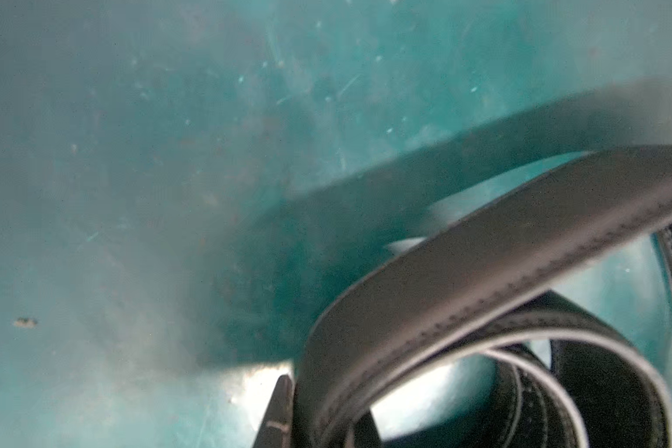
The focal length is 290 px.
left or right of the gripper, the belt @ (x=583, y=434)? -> Right
